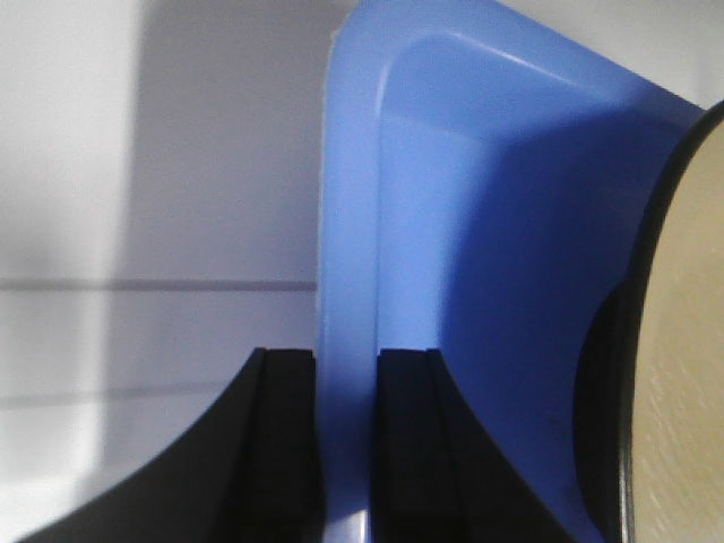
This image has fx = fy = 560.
Q1. Looking at this photo, is point (402, 337) or point (460, 466) farther from where the picture was taken?
A1. point (402, 337)

Q2. Distance from point (583, 442) to point (80, 179)? I need it in centimeters. Digits only.
A2. 19.0

Q3. What depth does the camera see point (80, 179) at? I need it in centimeters. Digits only.
A3. 18.3

Q4. What's the depth of point (583, 442) in this frame? I need it in centimeters. Digits only.
A4. 19.2

